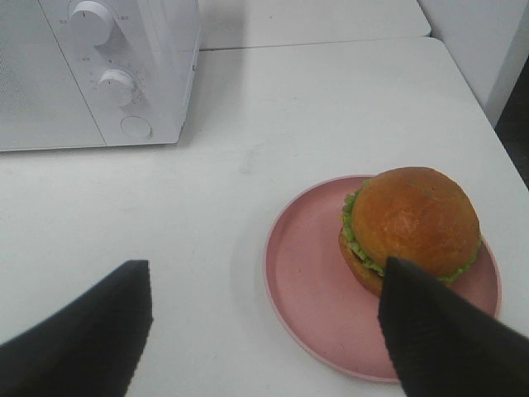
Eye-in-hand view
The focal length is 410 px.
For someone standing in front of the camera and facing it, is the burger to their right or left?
left
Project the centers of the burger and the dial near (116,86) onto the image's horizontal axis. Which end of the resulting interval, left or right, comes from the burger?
right
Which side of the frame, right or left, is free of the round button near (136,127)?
right
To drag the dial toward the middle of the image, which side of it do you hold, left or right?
right
